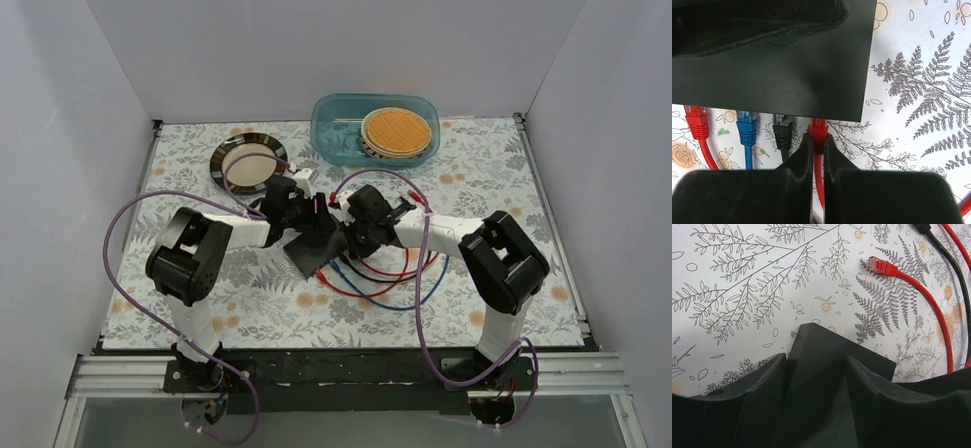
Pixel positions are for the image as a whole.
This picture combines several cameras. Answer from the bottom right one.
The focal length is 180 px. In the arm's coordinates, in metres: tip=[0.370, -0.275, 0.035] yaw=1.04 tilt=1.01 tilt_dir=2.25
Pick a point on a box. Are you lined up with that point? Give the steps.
Box: pixel (826, 350)
Where the gripper would land if lowered straight down: (816, 359)
Offset right in the picture ~ 0.004 m
Offset up in the picture ~ 0.008 m
Picture right, in the arm's axes = (cos(yaw), sin(yaw)) = (cos(1.04), sin(1.04)) = (0.506, 0.862)
Picture up, in the arm's axes = (-sin(yaw), cos(yaw)) = (-0.862, 0.506)
Move = offset right * picture right + offset up * picture up = 0.004 * (0.506, 0.862) + 0.008 * (-0.862, 0.506) = (-0.005, 0.007) m
Goal = tip + move = (0.370, -0.275) + (-0.005, 0.007) = (0.365, -0.268) m
Length of the move = sqrt((-0.005)**2 + 0.007**2) = 0.009 m
Lined up (within 0.02 m)? 0.009 < 0.02, so yes
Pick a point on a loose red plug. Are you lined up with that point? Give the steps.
Loose red plug: pixel (881, 266)
Where the gripper would land if lowered straight down: (816, 359)
Offset right in the picture ~ 0.080 m
Offset up in the picture ~ 0.095 m
Picture right, in the arm's axes = (cos(yaw), sin(yaw)) = (cos(1.04), sin(1.04)) = (0.506, 0.862)
Picture up, in the arm's axes = (-sin(yaw), cos(yaw)) = (-0.862, 0.506)
Move = offset right * picture right + offset up * picture up = 0.080 * (0.506, 0.862) + 0.095 * (-0.862, 0.506) = (-0.041, 0.117) m
Goal = tip + move = (0.370, -0.275) + (-0.041, 0.117) = (0.329, -0.158) m
Length of the move = sqrt((-0.041)**2 + 0.117**2) = 0.124 m
Lined up (within 0.02 m)? 0.124 >= 0.02, so no
